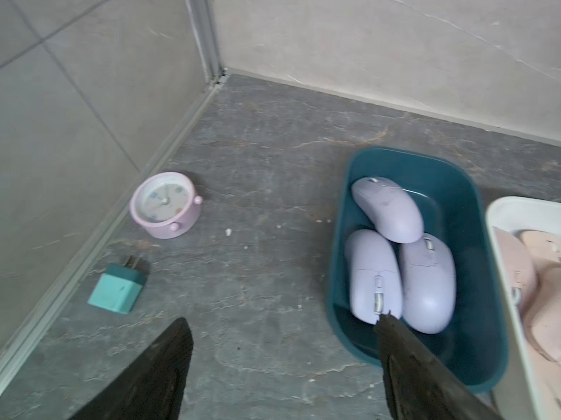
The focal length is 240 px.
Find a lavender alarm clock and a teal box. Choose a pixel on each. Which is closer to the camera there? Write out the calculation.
Lavender alarm clock: at (167, 201), depth ≈ 34.1 cm
Teal box: at (114, 295), depth ≈ 27.9 cm
Compare the depths: 27.9 < 34.1
Answer: teal box
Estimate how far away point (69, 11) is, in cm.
28.5
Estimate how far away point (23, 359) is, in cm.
27.1
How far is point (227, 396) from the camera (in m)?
0.250
